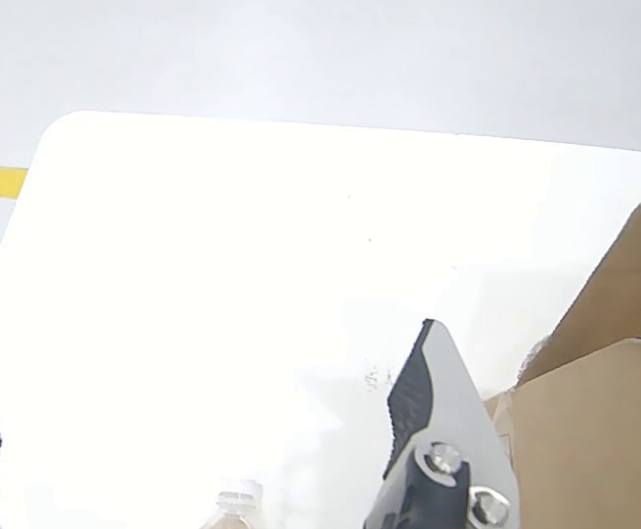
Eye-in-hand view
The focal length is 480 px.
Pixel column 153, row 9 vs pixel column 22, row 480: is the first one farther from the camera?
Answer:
yep
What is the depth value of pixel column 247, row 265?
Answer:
approx. 18.8 in
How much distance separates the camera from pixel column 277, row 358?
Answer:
approx. 17.4 in
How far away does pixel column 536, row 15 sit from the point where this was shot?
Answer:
approx. 62.7 in
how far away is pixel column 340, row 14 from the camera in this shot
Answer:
approx. 59.8 in
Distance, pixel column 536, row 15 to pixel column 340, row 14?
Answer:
approx. 22.1 in
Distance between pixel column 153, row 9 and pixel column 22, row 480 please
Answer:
approx. 60.2 in
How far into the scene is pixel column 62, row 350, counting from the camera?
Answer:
approx. 16.2 in
